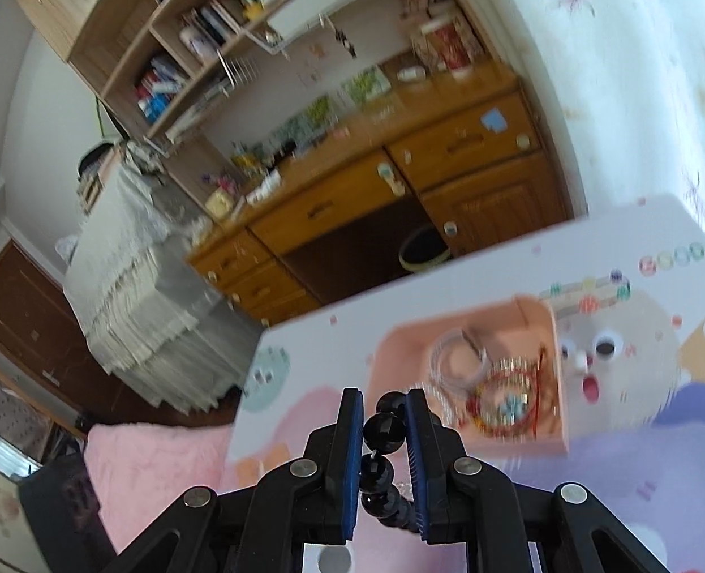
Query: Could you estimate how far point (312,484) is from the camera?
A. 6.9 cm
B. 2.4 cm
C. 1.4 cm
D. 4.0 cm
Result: A. 6.9 cm
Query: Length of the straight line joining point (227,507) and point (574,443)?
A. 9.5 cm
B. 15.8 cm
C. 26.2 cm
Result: C. 26.2 cm
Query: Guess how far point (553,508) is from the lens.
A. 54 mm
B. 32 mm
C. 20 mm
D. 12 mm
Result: A. 54 mm
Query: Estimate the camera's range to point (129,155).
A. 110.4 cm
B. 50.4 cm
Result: A. 110.4 cm
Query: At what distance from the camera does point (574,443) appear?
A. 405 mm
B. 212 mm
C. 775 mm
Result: B. 212 mm
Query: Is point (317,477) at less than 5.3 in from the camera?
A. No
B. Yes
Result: B. Yes
